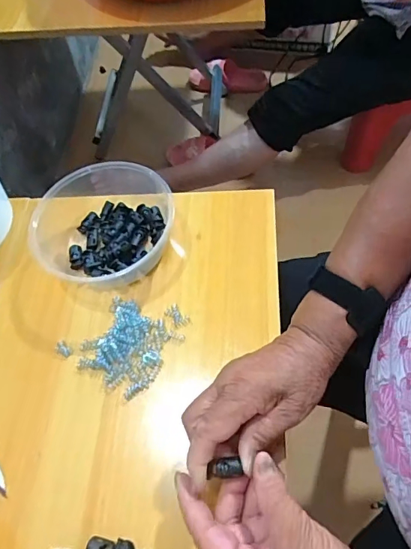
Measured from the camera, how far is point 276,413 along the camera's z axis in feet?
1.108

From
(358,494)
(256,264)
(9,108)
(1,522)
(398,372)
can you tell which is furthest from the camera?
(9,108)

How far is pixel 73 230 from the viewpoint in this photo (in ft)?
1.696

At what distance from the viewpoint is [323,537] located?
29.4cm

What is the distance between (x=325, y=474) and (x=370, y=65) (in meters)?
0.768

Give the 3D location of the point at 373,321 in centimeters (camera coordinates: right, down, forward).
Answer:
(21.7, 5.9, 55.8)

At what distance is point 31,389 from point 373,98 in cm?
78.6

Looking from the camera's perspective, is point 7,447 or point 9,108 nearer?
point 7,447

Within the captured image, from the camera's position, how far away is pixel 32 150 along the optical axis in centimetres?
112.2

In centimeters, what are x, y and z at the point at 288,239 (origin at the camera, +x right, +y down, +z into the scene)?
(20.3, -8.7, 104.7)

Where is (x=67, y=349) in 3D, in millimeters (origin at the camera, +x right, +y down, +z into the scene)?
(-130, 69, 447)

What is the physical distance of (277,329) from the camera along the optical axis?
0.449 metres

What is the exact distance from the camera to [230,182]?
1.060 metres

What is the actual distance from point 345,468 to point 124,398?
0.572m

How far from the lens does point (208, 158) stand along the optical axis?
1.005m

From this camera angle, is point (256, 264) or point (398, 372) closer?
point (398, 372)

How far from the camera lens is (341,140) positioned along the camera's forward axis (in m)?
1.164

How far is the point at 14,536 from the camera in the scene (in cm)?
39.4

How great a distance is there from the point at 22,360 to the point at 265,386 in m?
0.250

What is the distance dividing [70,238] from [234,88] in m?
0.975

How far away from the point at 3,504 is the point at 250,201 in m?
0.363

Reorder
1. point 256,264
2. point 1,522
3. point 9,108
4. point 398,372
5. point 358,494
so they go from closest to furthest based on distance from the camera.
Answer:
point 398,372
point 1,522
point 256,264
point 358,494
point 9,108

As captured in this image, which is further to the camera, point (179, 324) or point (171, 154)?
point (171, 154)
